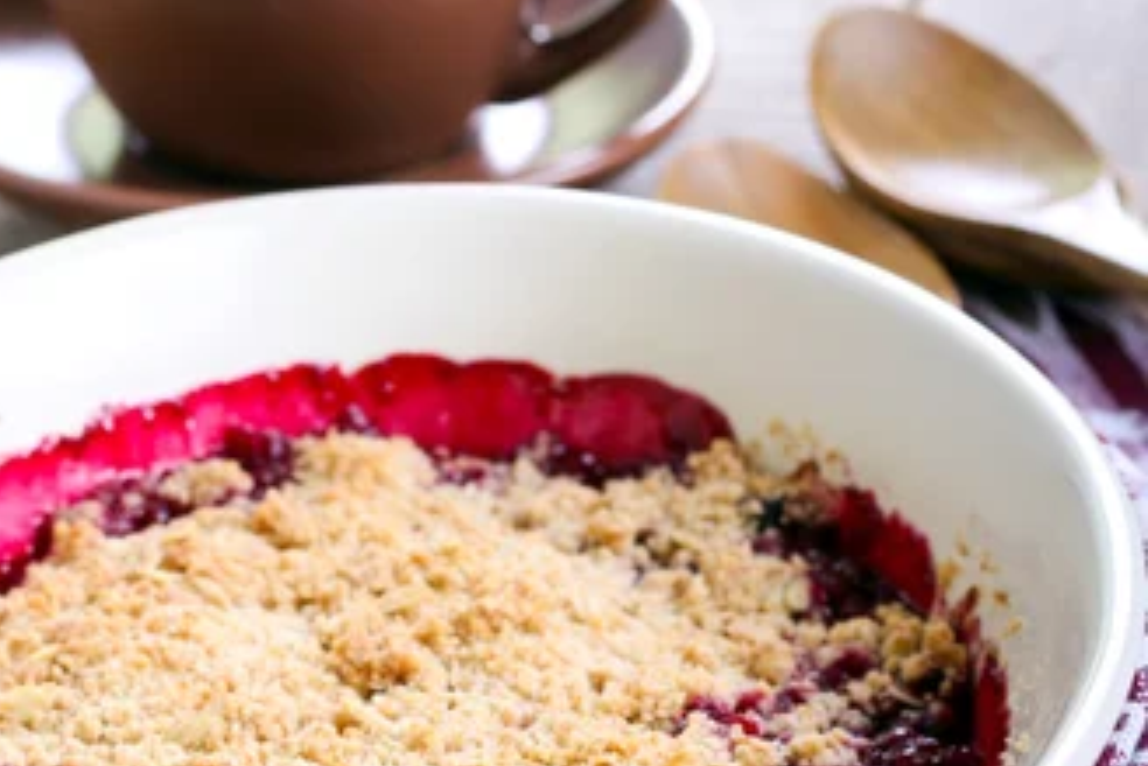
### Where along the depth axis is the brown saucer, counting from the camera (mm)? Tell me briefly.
I'd estimate 772 millimetres.

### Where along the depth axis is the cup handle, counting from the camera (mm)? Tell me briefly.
I'd estimate 774 millimetres.

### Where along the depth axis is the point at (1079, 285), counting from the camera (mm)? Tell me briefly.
I'd estimate 747 millimetres.

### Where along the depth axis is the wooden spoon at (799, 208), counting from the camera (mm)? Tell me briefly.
I'd estimate 760 millimetres.

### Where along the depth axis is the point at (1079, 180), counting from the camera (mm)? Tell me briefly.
I'd estimate 769 millimetres.

